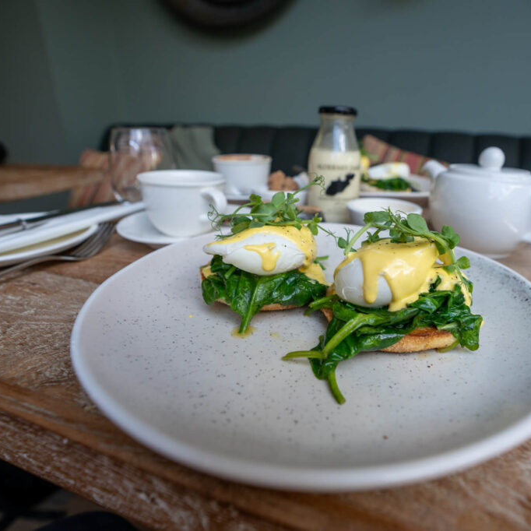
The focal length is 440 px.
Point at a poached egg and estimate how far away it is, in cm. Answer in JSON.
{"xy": [393, 274], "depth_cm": 26.1}
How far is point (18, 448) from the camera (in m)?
0.21
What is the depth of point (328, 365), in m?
0.24
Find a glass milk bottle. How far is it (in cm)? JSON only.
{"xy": [335, 163], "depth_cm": 50.2}
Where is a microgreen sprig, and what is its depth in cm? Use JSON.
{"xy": [406, 235], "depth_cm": 29.2}
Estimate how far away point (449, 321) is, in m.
0.27
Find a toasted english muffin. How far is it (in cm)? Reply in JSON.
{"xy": [415, 338], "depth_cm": 26.8}
